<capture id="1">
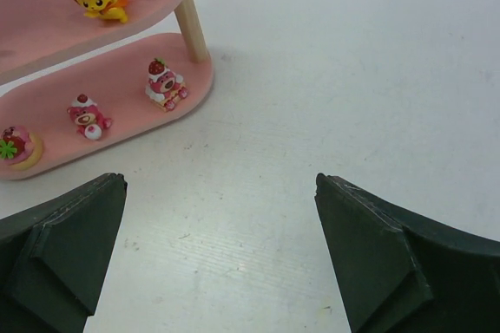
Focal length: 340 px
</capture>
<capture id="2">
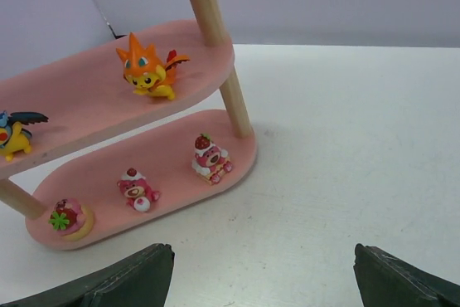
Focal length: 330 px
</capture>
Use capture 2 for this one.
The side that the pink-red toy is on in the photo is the left.
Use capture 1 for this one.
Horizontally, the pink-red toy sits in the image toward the left.
